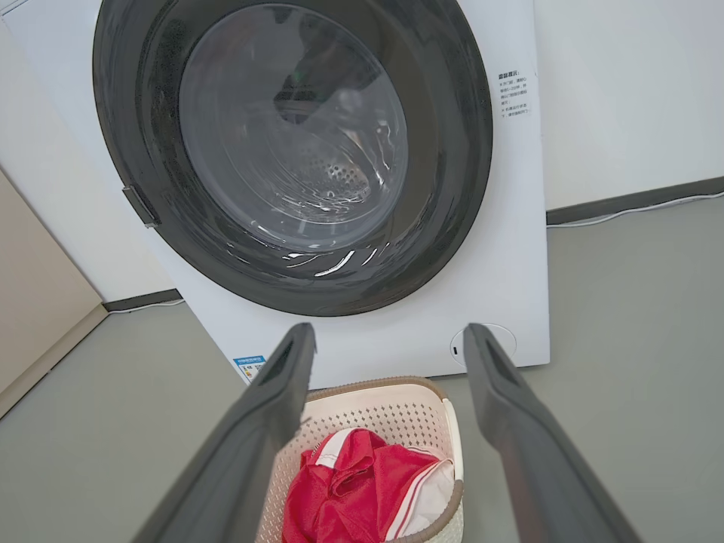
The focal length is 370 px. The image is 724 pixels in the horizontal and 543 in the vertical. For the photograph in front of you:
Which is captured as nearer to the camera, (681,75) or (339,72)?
(339,72)

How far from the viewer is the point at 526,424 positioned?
0.07m

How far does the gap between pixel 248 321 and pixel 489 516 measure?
0.47 meters

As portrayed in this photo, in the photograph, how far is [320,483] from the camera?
52.7 cm

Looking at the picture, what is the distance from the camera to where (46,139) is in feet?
3.52

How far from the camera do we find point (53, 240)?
50.98 inches

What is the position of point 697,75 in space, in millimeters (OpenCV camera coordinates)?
(707, -416, 719)

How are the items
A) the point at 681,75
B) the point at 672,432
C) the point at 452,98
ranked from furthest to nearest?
the point at 681,75
the point at 672,432
the point at 452,98

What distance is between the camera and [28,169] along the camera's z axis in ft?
3.76

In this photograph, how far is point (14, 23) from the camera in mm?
444

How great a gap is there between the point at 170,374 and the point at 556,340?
3.066ft

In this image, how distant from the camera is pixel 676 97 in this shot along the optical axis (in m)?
0.75

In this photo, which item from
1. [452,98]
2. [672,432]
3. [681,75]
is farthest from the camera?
[681,75]

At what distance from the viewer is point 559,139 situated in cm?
84.6

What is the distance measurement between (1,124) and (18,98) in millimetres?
120

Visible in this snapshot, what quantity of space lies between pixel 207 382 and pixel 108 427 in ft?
0.84

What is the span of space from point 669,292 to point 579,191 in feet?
1.15

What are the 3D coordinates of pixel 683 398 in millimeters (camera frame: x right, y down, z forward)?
(468, 186, 505)

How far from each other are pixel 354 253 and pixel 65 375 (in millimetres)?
1213

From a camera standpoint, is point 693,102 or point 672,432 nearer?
point 672,432

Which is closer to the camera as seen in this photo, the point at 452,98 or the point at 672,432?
the point at 452,98

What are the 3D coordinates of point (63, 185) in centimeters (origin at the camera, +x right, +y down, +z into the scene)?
(-91.1, -26.2, 116.4)

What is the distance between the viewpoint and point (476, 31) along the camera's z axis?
377 millimetres
